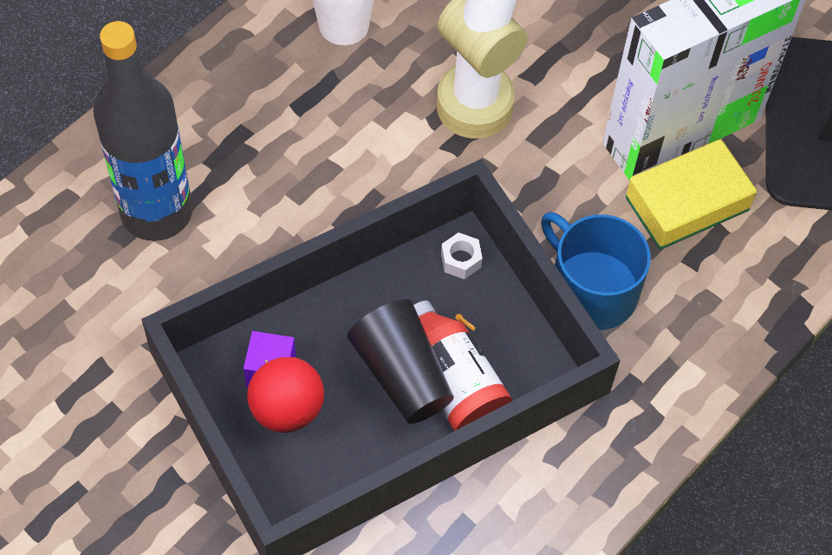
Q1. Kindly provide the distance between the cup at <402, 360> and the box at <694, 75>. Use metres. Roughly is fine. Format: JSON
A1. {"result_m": 0.4}

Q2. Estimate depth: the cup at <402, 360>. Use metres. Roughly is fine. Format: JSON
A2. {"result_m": 1.5}

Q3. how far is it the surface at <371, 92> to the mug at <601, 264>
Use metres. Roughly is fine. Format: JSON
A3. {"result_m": 0.3}

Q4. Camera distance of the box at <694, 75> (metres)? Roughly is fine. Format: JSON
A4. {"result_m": 1.6}

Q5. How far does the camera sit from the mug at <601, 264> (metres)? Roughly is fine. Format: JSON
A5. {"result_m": 1.7}

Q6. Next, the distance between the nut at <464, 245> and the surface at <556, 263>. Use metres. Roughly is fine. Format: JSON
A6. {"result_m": 0.1}

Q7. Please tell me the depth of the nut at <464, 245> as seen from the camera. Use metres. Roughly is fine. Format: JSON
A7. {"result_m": 1.7}

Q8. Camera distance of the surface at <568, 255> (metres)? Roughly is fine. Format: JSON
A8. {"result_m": 1.7}

